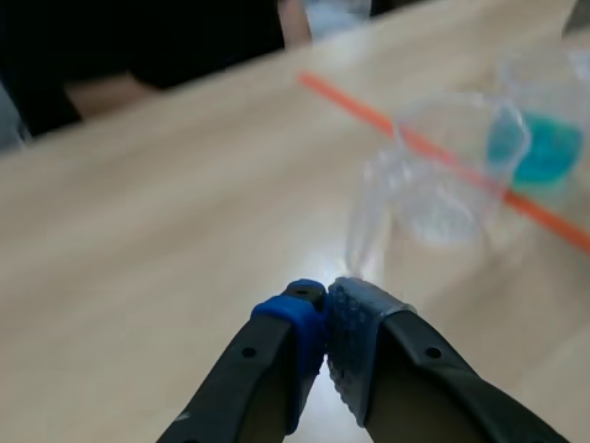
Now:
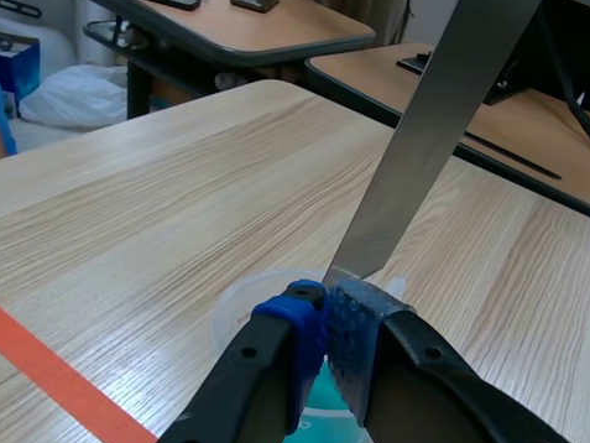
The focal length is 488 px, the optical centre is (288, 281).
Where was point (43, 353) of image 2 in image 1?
[377, 123]
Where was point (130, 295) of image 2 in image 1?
[420, 102]
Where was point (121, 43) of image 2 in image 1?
out of view
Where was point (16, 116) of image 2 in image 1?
hidden
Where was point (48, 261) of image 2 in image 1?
[370, 85]
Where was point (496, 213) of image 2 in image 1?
out of view
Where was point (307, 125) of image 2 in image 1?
[545, 7]
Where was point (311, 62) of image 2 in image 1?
out of view
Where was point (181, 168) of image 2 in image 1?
[444, 39]
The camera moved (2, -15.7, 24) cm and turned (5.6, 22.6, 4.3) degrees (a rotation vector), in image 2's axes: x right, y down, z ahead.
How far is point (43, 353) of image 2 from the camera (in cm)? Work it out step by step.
Match in image 1: (377, 123)
Lens distortion: small
With the camera's turn undone = (377, 123) rotated by (-5.6, -22.6, -4.3) degrees = (172, 174)
Disparity in y = 174 - 353 = -179 px
Pixels from centre = 174 - 281 = -107 px
Depth = (focal length * move down - pixels from centre * move ahead) / disparity = (488 * (-15.7) - (-107) * 24) / (-179) = (-7661.6 - (-2568)) / (-179) = -5093.6 / (-179) = 28.5 cm
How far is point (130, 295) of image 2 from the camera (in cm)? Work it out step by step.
Match in image 1: (420, 102)
Lens distortion: small
With the camera's turn undone = (420, 102) rotated by (-5.6, -22.6, -4.3) degrees = (212, 156)
Disparity in y = 156 - 295 = -139 px
Pixels from centre = 156 - 281 = -125 px
Depth = (focal length * move down - pixels from centre * move ahead) / disparity = (488 * (-15.7) - (-125) * 24) / (-139) = (-7661.6 - (-3000)) / (-139) = -4661.6 / (-139) = 33.5 cm
